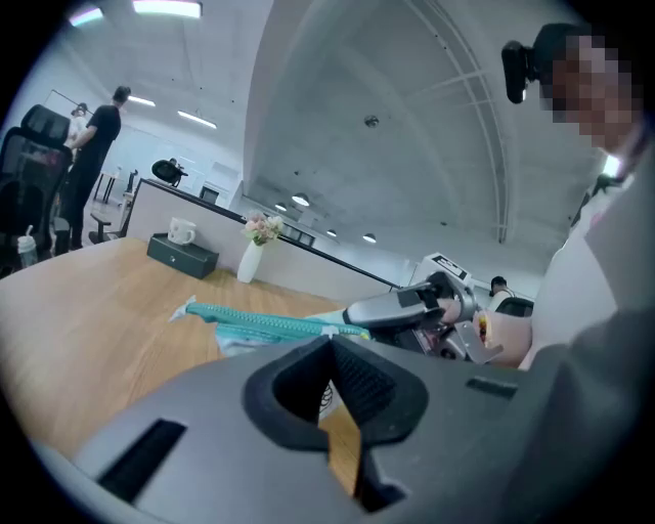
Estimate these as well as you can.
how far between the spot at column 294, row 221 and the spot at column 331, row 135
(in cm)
390.8cm.

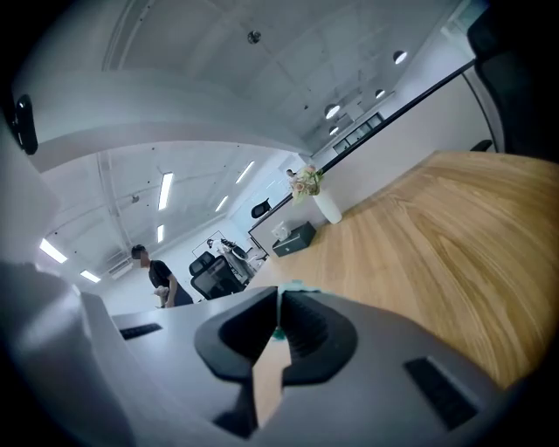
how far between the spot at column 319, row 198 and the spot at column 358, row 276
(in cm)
41.9cm.

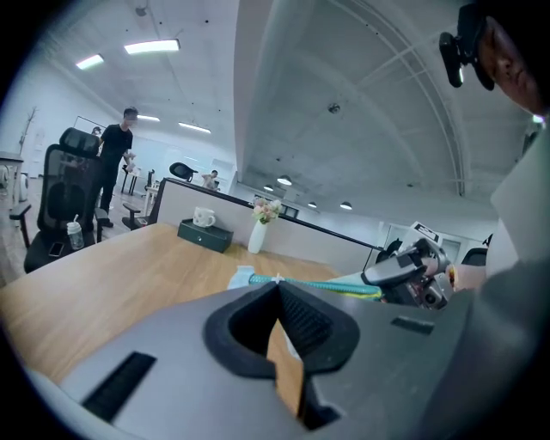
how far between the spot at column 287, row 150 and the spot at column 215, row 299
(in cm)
449.8cm.

